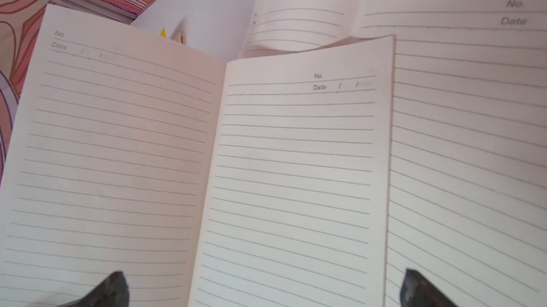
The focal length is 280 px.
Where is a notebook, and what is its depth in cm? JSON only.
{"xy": [191, 172], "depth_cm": 25.6}
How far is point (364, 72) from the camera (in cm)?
20.3
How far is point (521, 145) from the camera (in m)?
0.14
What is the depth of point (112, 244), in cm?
22.1
